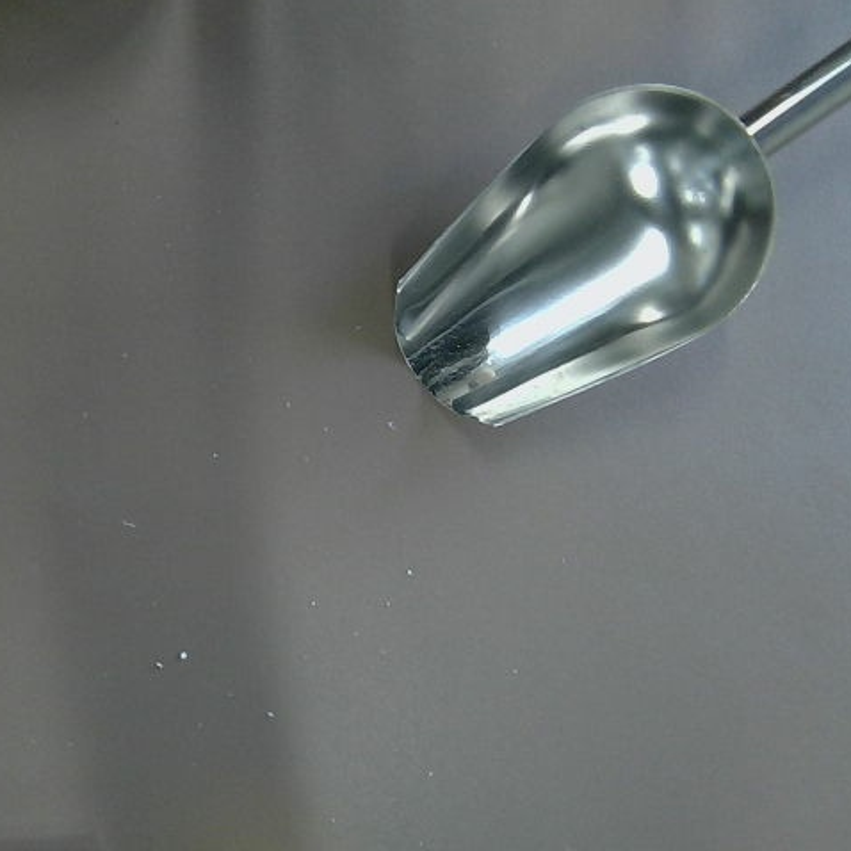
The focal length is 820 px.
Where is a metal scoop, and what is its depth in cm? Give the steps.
Pixel: (590, 246)
Opposite edges: (598, 96), (747, 294)
Size in pixels = sqrt((747 - 598)**2 + (294 - 96)**2) = 248 px
Actual size ~ 9.4 cm
Distance from the camera = focal length * actual size / size in pixels = 820 * 9.4 / 248 = 31.1 cm
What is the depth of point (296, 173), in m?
0.344
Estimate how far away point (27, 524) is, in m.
0.349
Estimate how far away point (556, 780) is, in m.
0.352
